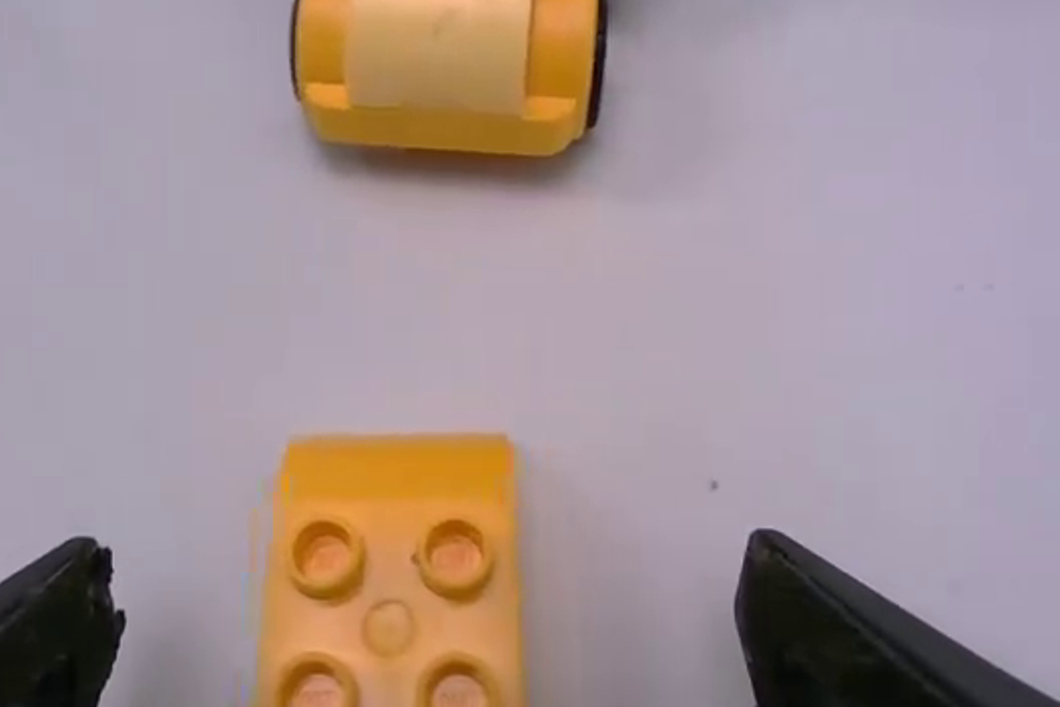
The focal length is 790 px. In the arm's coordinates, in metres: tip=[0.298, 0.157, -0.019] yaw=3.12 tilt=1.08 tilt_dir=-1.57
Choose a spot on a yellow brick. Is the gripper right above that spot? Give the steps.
Yellow brick: at (388, 629)
Where the gripper would land: (425, 581)
Offset right in the picture ≈ -0.004 m
Offset up in the picture ≈ -0.006 m
Picture right, in the arm's axes = (cos(yaw), sin(yaw)) = (cos(3.12), sin(3.12)) = (-1.000, 0.022)
Picture up, in the arm's axes = (-sin(yaw), cos(yaw)) = (-0.022, -1.000)
Move = offset right × picture right + offset up × picture up = -0.004 × (-1.000, 0.022) + (-0.006) × (-0.022, -1.000) = (0.004, 0.006) m
New position = tip + move = (0.298, 0.157) + (0.004, 0.006) = (0.302, 0.163) m
Distance to move = √(0.004² + 0.006²) = 0.007 m
Lined up (within 0.02 m)? 0.007 < 0.02, so yes
